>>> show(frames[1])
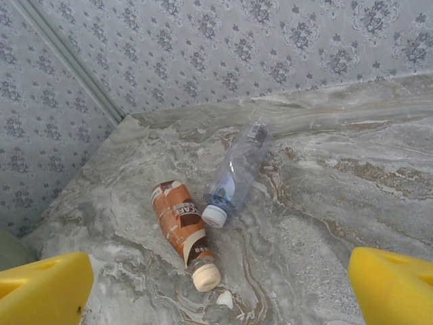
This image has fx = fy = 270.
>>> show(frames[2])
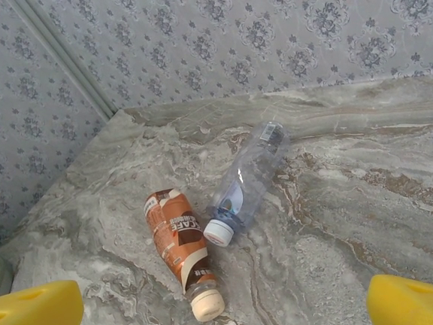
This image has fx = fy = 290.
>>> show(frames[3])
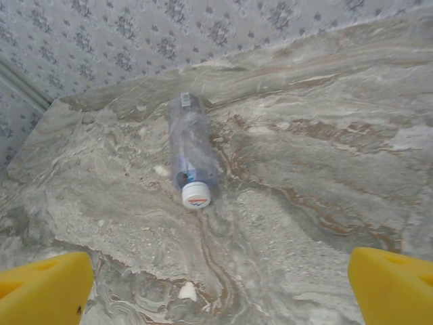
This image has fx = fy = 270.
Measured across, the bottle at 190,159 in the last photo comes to 6 cm.
